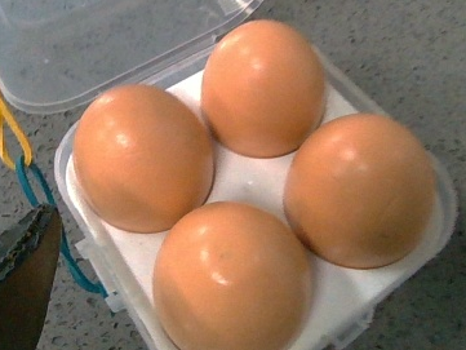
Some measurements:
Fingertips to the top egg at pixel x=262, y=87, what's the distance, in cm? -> Around 6.4 centimetres to the top egg at pixel x=262, y=87.
